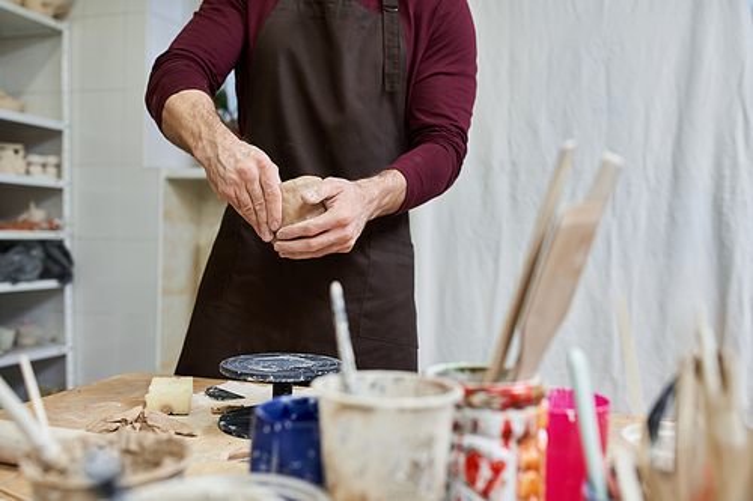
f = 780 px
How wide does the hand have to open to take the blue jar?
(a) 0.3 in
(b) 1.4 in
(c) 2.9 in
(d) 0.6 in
(c)

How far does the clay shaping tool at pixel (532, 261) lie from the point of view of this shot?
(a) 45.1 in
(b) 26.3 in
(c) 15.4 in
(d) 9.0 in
(b)

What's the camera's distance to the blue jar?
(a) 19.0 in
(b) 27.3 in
(b)

